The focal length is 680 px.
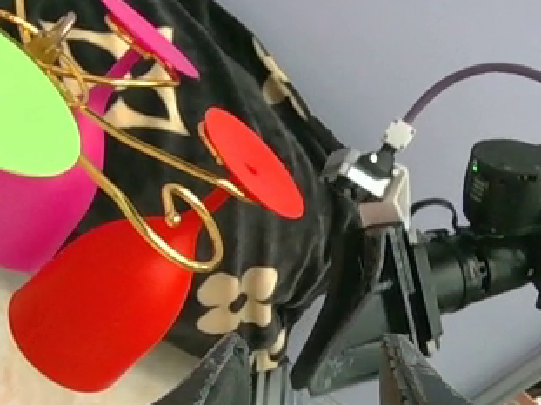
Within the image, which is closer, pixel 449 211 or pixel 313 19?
pixel 313 19

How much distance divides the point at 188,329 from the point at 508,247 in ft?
1.234

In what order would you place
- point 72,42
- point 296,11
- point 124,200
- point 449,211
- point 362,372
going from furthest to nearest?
point 449,211 > point 296,11 > point 72,42 > point 362,372 > point 124,200

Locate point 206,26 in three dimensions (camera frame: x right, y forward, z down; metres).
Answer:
(-0.068, 0.753, -0.187)

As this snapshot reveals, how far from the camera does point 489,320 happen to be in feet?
3.070

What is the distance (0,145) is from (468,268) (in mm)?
367

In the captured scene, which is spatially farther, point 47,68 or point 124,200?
point 47,68

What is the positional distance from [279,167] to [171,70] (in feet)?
0.304

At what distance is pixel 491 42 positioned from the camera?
0.770 m

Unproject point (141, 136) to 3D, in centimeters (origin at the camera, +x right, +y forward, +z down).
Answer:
(-11.7, 63.9, -5.9)

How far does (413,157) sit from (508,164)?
0.367m

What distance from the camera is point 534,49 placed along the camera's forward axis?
0.770m

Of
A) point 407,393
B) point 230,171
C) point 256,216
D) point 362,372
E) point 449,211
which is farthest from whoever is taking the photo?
point 449,211

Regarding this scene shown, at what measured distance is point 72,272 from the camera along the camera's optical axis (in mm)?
386

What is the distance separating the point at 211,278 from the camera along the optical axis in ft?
2.289

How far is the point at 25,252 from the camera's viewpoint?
1.401 ft

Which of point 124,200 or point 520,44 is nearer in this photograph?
point 124,200

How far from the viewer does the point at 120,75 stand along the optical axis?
43.2 cm

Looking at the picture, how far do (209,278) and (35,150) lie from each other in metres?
0.492

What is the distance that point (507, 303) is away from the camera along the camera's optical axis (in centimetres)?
92.3

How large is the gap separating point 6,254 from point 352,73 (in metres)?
0.482

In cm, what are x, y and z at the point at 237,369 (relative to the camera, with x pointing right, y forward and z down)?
(-0.6, 12.0, 3.0)

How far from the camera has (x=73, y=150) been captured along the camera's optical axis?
9.09 inches
